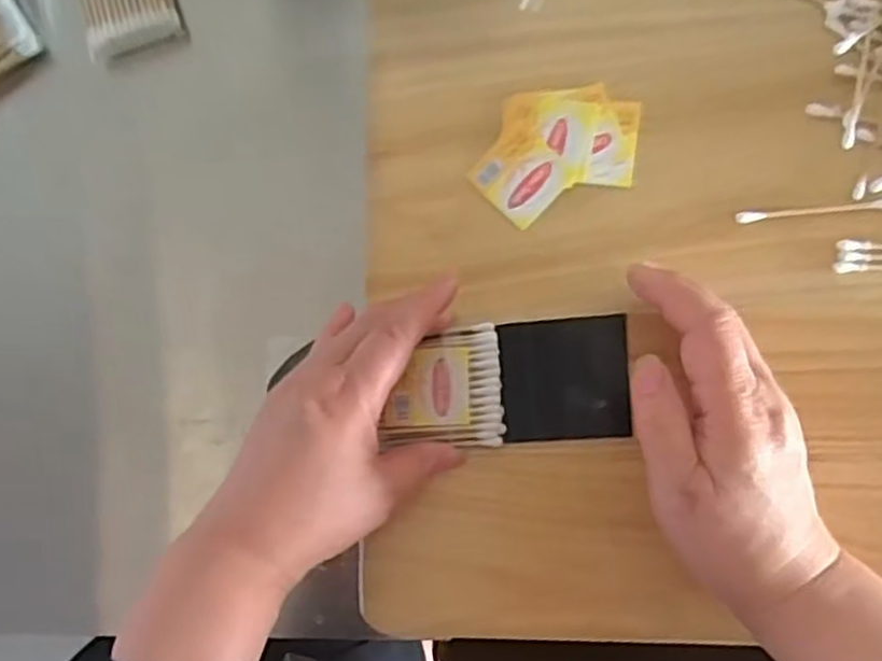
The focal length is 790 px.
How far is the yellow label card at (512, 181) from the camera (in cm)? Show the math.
Endpoints: (549, 147), (493, 207)
True size: about 4.2 cm
Apparent size = sqrt((549 - 493)^2 + (207 - 147)^2) = 82 px
Depth = focal length * true size / apparent size = 790 * 4.2 / 82 = 40.5 cm
